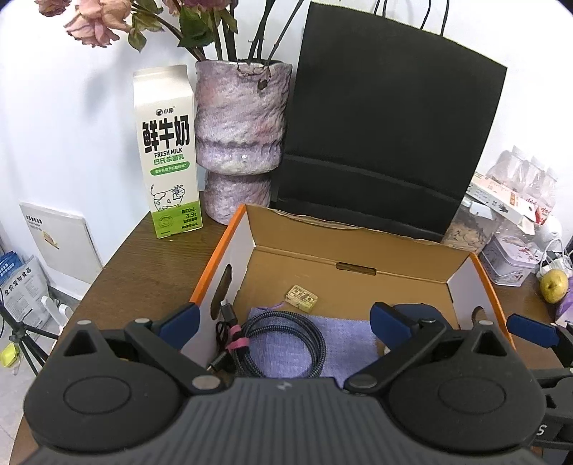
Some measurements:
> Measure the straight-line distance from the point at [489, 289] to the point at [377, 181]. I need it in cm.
around 20.5 cm
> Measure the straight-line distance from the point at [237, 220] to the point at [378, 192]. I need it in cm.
around 18.6 cm
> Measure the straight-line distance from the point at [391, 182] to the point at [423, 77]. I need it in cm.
around 14.4 cm
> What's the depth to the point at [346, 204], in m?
around 0.357 m
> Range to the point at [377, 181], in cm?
around 32.7 cm
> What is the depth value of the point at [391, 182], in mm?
around 323 mm
